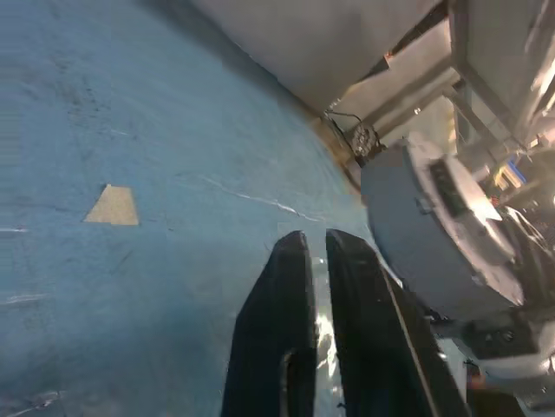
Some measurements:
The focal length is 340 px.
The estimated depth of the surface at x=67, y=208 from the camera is 14.7 centimetres.
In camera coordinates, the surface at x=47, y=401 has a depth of 10.1 centimetres.
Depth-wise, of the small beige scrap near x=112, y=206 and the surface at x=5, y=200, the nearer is the surface at x=5, y=200.
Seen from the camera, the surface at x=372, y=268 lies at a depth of 7.6 centimetres.
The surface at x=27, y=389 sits 10.0 centimetres from the camera.
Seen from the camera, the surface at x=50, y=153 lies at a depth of 15.8 centimetres.
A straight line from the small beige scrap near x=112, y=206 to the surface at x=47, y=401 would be 9.1 centimetres long.
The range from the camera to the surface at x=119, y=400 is 11.8 centimetres.
